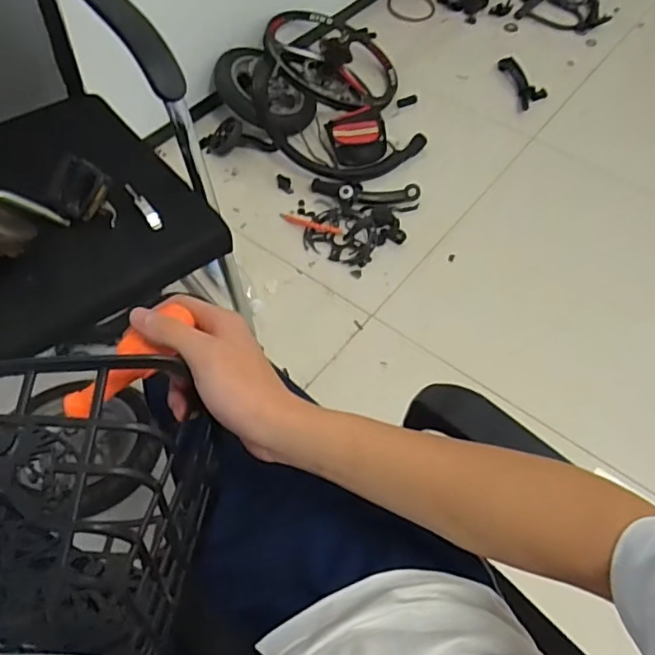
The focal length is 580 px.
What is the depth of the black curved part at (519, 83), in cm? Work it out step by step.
Edge pixels: (500, 59), (528, 108)
Physical span ≈ 17.1 cm
Span in pixels = sqrt((528 - 500)^2 + (108 - 59)^2) = 56 px
Depth = focal length * physical span / span in pixels = 580 * 17.1 / 56 = 177.1 cm
